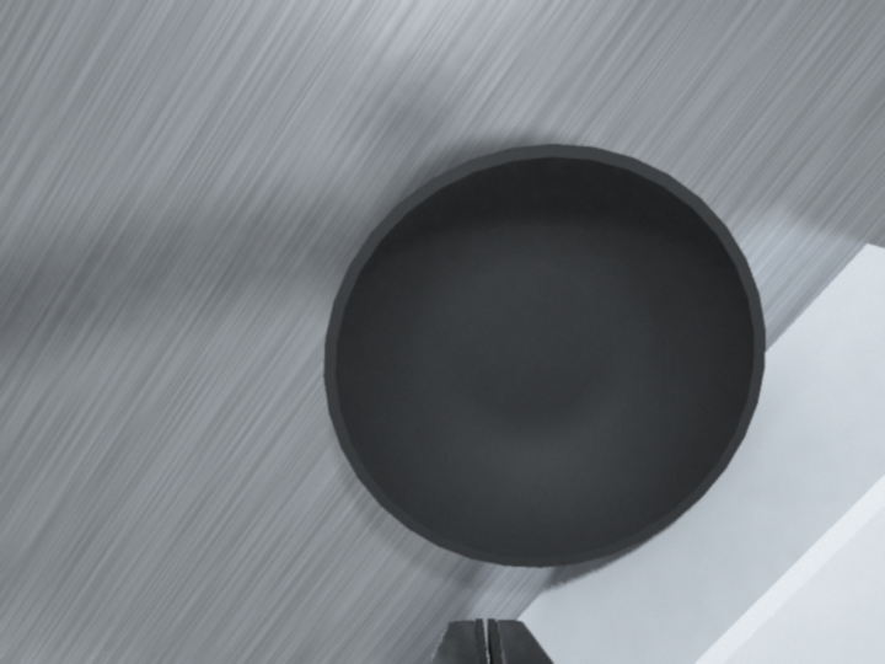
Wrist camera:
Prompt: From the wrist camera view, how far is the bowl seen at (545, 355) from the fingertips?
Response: About 11.0 centimetres.

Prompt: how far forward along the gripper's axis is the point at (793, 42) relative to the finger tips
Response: About 11.3 centimetres.

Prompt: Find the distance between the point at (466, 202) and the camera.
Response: About 20.1 centimetres.

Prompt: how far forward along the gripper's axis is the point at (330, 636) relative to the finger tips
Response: About 10.8 centimetres.

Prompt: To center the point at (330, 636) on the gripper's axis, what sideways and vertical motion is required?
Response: Left by 4.0 centimetres, down by 8.4 centimetres.

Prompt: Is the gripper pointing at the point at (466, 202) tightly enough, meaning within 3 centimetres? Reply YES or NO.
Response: NO.

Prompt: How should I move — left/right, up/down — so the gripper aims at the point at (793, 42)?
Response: Right by 9.1 centimetres, up by 9.8 centimetres.

